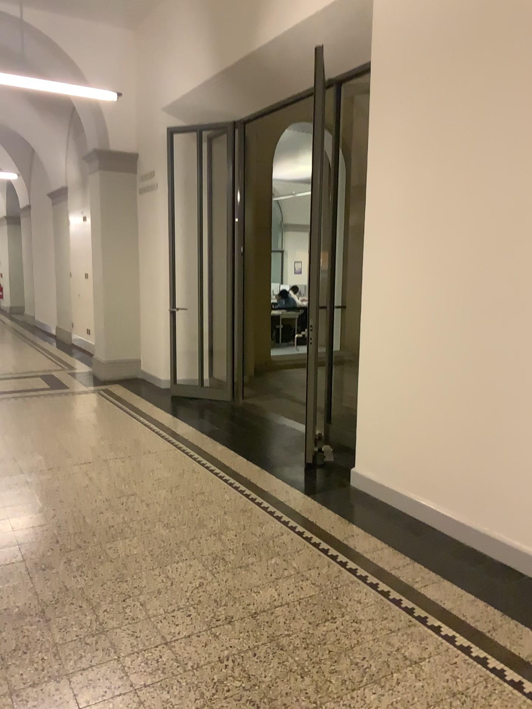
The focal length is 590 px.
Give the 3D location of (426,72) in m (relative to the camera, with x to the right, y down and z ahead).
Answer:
(0.94, -1.60, 3.44)

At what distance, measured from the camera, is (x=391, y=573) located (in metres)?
3.02

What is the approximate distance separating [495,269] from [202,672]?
7.77 ft

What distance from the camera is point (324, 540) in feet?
11.2

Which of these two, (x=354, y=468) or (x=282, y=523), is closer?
(x=282, y=523)

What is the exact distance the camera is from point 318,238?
441cm

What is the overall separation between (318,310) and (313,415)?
0.81 metres

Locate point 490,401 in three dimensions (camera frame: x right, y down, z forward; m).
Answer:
(1.22, 0.30, 3.20)

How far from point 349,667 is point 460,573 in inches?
38.6

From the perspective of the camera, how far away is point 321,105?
434 cm

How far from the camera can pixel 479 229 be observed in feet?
10.4

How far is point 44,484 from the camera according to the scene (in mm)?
4137

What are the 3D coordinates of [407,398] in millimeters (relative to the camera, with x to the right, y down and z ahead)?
(905, 331, 3760)

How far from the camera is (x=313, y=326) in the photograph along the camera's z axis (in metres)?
4.46

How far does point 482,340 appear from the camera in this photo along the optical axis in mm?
3223

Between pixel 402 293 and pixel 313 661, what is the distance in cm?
223

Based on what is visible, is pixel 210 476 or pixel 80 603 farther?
pixel 210 476

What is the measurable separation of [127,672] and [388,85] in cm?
347

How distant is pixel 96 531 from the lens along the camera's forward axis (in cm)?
344

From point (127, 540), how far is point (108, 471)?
1168 millimetres

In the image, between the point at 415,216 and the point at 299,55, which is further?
the point at 299,55

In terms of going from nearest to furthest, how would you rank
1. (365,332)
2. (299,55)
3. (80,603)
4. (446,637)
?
(446,637)
(80,603)
(365,332)
(299,55)

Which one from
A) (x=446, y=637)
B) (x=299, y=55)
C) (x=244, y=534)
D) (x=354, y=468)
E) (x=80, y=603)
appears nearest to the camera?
(x=446, y=637)
